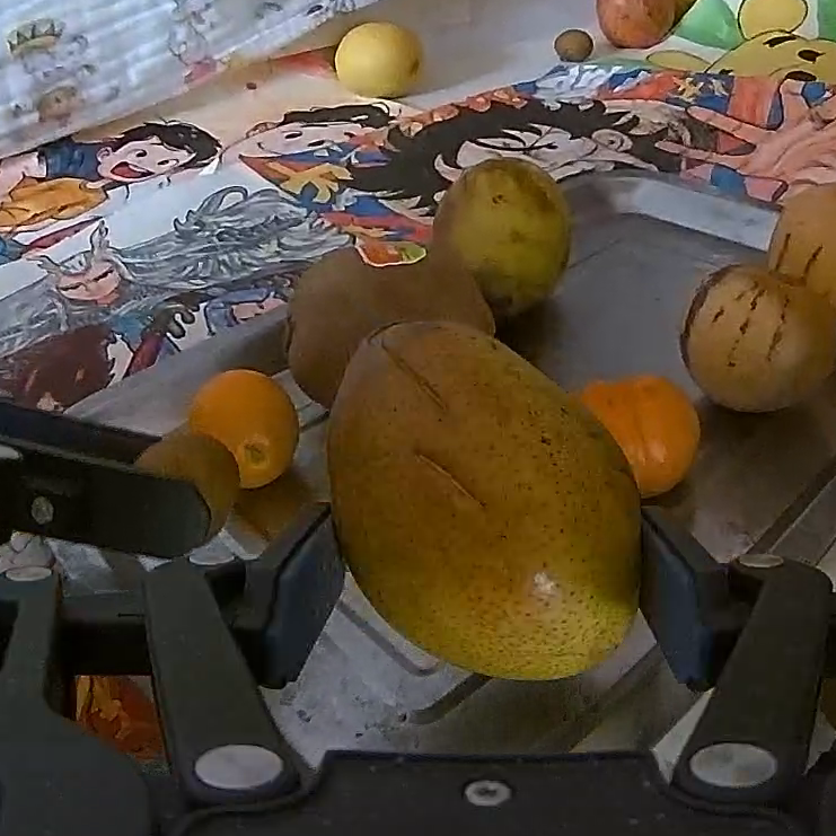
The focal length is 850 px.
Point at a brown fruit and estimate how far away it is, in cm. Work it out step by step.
Position in the image: (763, 340)
Edge pixels: (728, 408), (787, 282)
Span in pixels = sqrt((787 - 728)^2 + (408 - 282)^2) = 139 px
Physical span ≈ 3.9 cm
Distance from the camera = focal length * physical span / span in pixels = 850 * 3.9 / 139 = 23.8 cm
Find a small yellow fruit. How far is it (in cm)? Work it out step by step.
Position in the image: (380, 54)
Edge pixels: (335, 60), (422, 60)
Span in pixels = 422 - 335 = 87 px
Physical span ≈ 5.9 cm
Distance from the camera = focal length * physical span / span in pixels = 850 * 5.9 / 87 = 57.6 cm
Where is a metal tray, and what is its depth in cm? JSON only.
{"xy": [775, 487], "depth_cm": 22.0}
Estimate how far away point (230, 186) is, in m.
0.421
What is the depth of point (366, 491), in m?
0.127
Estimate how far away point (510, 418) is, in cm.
12.8
